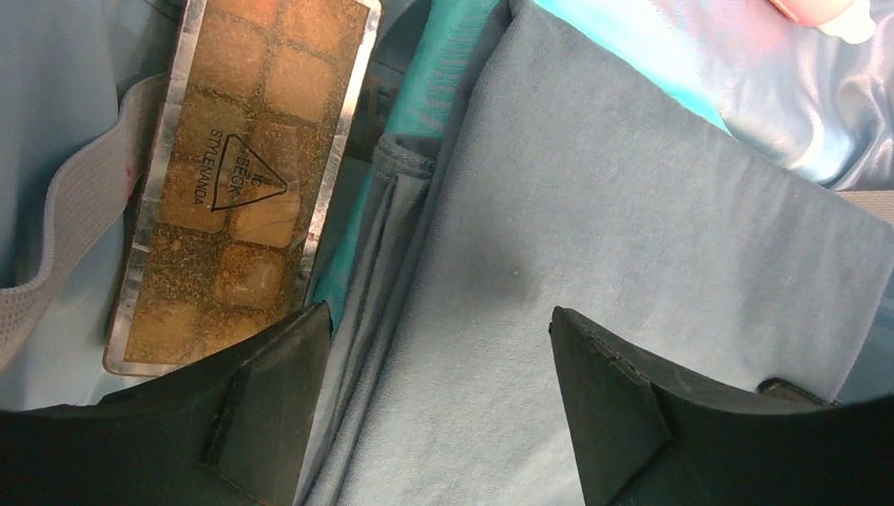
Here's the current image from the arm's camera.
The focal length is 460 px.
If you listed the objects in the order a Hebrew reader scans a line, which comes first, the pink spray bottle at (855, 32) or the grey strap at (91, 187)?
the pink spray bottle
Which way, right or left in the image, would the grey strap at (91, 187) be shoved if the pink spray bottle at (855, 32) were pushed straight into it?
left
